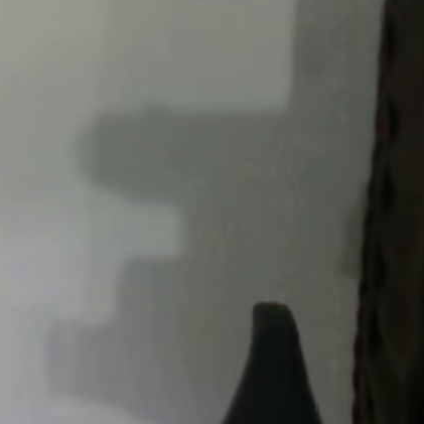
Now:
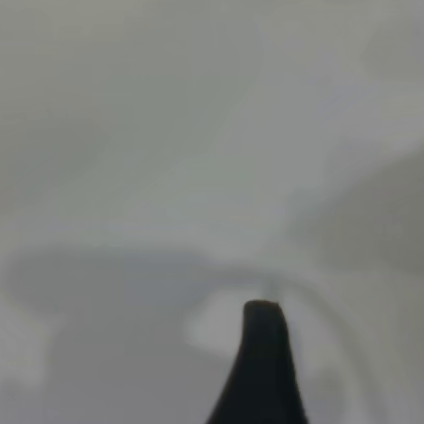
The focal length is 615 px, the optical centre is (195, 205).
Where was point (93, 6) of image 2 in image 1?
out of view
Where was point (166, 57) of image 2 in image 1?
out of view
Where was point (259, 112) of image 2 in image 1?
out of view
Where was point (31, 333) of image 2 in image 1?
out of view
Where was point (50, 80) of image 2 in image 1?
out of view
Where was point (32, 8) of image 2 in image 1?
out of view
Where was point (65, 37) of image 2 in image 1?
out of view
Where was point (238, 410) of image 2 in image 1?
on the gripper
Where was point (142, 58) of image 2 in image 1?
out of view
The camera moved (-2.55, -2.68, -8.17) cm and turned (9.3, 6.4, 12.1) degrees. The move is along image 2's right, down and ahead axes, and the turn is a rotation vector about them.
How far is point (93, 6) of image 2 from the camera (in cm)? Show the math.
In image 1: out of view, so can't triangulate
Estimated depth ≈ 33.1 cm
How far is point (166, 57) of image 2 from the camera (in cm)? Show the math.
In image 1: out of view, so can't triangulate
Estimated depth ≈ 32.8 cm
